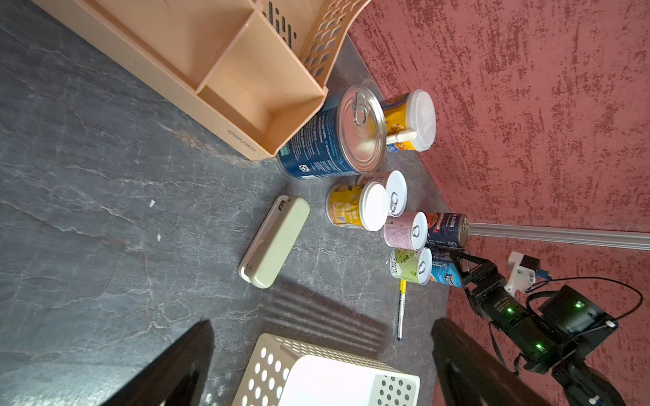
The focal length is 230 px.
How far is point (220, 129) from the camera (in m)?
0.22
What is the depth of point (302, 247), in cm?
32.6
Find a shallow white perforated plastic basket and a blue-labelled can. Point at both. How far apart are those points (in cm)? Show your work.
Shallow white perforated plastic basket: at (344, 375), depth ≈ 39.0 cm
Blue-labelled can: at (337, 145), depth ≈ 21.9 cm
Gap in the image plane ≈ 33.1 cm
Depth gap = 39.0 - 21.9 = 17.1 cm
Total distance = √(gap in the image plane² + depth gap²) = √(33.1² + 17.1²) = 37.3 cm
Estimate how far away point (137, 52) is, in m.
0.16
